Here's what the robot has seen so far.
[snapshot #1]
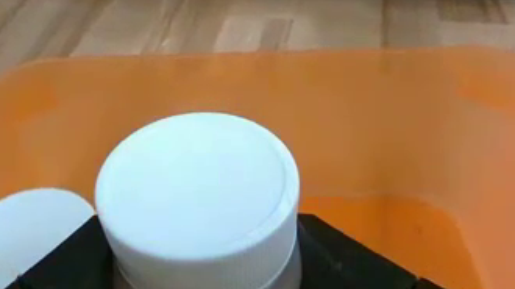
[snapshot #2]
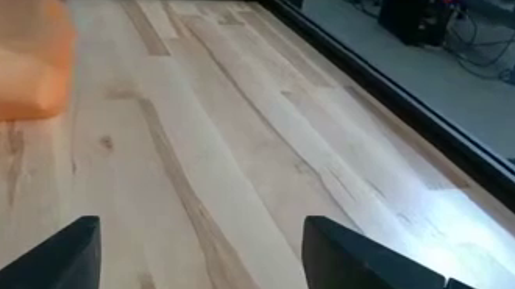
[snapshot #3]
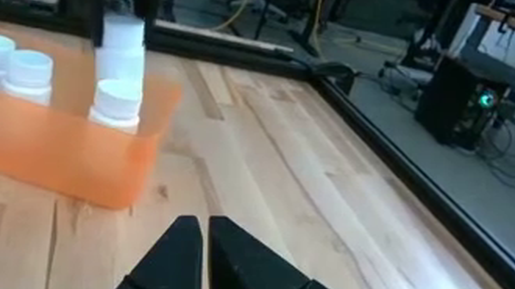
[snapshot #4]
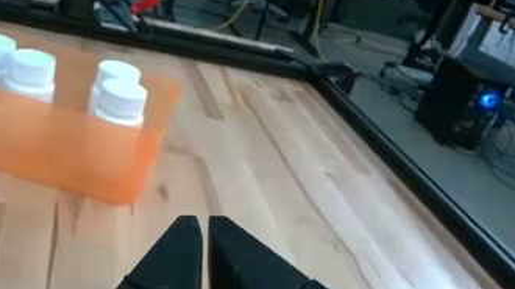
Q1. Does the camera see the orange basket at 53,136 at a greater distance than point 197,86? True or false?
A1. false

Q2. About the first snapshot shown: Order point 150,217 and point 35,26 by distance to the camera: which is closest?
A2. point 150,217

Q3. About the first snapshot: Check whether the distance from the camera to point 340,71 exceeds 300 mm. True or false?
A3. false

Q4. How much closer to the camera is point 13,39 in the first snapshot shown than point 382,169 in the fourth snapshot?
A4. 270 mm

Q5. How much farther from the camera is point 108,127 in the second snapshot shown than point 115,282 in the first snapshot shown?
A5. 297 mm

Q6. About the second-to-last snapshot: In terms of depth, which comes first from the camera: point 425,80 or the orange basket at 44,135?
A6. the orange basket at 44,135

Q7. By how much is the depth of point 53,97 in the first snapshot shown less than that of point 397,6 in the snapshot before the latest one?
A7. 4413 mm

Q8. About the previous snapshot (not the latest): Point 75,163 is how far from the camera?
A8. roughly 346 mm

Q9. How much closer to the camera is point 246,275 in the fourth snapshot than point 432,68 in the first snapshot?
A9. 116 mm

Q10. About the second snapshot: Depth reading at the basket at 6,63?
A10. roughly 351 mm

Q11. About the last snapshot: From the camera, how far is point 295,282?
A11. roughly 76 mm

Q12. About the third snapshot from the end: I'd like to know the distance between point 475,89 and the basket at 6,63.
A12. roughly 2886 mm

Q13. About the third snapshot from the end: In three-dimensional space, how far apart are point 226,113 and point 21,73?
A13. roughly 175 mm

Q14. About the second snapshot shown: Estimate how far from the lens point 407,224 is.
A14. roughly 362 mm

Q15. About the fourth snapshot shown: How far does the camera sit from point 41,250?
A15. roughly 298 mm

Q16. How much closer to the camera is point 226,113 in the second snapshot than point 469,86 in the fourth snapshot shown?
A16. 2903 mm

